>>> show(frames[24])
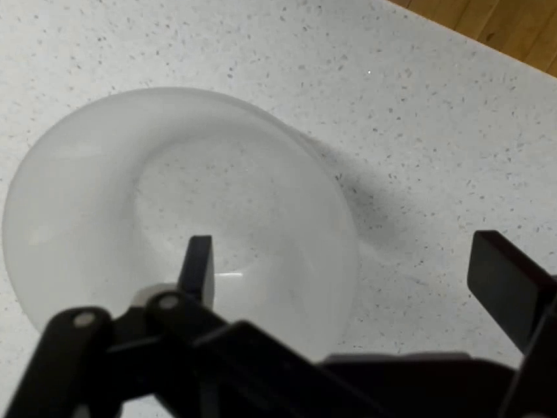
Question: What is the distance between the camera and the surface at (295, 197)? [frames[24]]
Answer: 0.338 m

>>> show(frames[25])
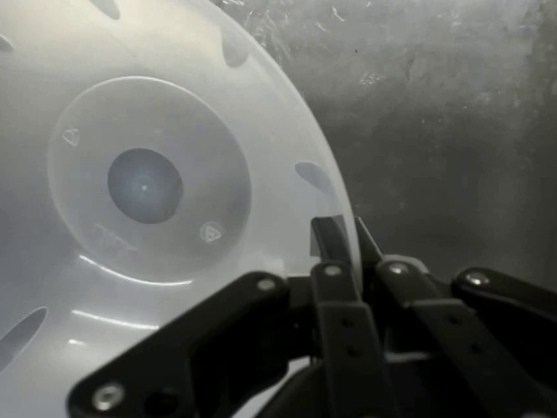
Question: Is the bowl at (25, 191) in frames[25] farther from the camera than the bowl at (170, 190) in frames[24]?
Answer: no

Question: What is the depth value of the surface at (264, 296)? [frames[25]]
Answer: 0.115 m

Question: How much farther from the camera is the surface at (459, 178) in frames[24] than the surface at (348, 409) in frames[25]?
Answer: 0.254 m

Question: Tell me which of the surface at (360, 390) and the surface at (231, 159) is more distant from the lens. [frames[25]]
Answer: the surface at (231, 159)

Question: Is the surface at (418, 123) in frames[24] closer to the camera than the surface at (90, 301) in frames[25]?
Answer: no

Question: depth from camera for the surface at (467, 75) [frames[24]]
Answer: 0.303 m

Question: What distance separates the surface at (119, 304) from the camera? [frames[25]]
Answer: 0.238 m

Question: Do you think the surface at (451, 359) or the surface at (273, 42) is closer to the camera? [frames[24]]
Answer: the surface at (451, 359)

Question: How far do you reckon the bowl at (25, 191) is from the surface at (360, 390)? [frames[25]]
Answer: 0.204 m

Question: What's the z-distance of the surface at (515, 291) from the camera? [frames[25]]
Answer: 0.118 m

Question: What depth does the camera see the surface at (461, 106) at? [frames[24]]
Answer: 0.310 m

